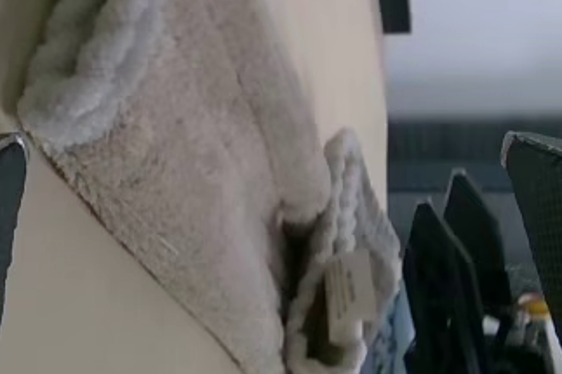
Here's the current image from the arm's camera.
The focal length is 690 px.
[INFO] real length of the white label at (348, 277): 3.0 cm.
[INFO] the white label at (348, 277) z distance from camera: 24.1 cm.
